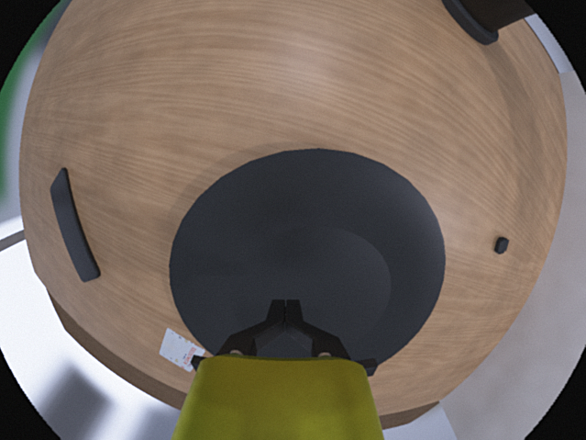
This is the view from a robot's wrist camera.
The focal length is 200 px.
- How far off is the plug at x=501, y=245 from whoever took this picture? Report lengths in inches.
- Roughly 5.6 inches.
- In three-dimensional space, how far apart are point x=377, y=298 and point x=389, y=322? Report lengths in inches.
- ~1.5 inches
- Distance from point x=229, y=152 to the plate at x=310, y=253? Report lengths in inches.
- My estimate is 3.8 inches.
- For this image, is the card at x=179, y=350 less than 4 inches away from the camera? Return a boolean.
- False
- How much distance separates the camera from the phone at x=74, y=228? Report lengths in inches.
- Somewhere near 5.6 inches.
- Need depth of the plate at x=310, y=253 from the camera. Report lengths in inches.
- Maybe 5.8 inches.
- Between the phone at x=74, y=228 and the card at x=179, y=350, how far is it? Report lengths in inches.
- Just about 8.4 inches.
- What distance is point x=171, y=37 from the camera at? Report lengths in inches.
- Somewhere near 4.0 inches.
